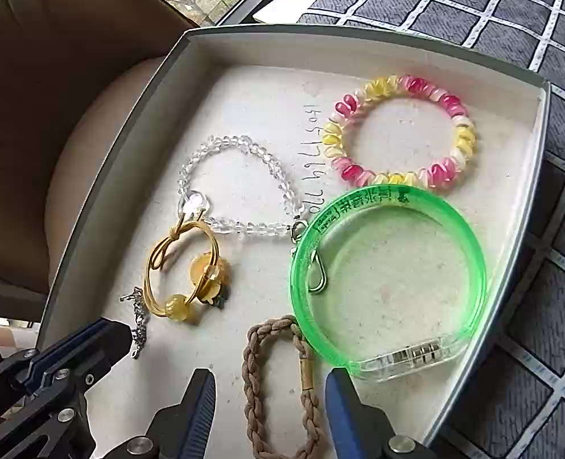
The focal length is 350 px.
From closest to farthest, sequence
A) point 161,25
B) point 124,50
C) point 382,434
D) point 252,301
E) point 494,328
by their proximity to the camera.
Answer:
point 382,434 < point 494,328 < point 252,301 < point 161,25 < point 124,50

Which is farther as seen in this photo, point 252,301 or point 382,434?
point 252,301

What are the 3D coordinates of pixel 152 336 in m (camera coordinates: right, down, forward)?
(-0.072, 0.057, 0.177)

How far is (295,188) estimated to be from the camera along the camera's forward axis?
16.7 centimetres

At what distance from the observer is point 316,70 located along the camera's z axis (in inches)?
7.38

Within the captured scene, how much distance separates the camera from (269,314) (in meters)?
0.153

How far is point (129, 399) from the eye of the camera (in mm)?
172

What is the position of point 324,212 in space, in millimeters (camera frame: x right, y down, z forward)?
(17, -7, 139)

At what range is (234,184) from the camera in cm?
18.3

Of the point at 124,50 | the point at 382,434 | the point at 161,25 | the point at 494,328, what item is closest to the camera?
the point at 382,434

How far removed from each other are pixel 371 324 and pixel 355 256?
29 mm

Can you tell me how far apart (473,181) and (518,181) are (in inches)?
0.85

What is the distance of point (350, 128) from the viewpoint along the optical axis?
0.165m

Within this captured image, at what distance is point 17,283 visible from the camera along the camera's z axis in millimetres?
439

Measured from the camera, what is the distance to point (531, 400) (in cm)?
10.0

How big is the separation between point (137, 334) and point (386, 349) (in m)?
0.132

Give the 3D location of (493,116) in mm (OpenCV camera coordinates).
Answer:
(99, -58, 140)

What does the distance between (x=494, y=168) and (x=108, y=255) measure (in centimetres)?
22.3

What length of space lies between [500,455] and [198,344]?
149 millimetres

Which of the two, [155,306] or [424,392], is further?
[155,306]

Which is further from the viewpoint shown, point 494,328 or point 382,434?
point 494,328

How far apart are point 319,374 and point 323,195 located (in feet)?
0.260

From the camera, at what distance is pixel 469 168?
0.138 m
